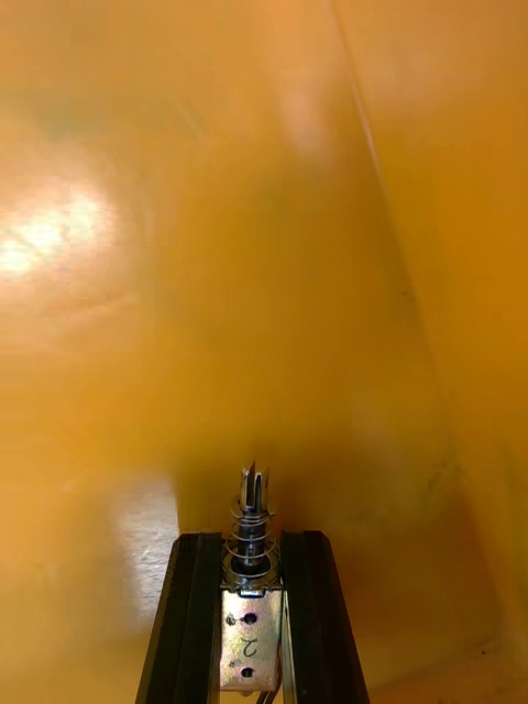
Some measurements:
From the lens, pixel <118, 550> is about 4.2 inches away.
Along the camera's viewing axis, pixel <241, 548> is 3.6 inches out.
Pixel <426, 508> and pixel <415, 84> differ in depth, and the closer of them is pixel <415, 84>.
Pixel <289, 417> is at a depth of 4.0 inches.
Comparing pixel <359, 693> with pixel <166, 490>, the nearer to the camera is pixel <359, 693>.
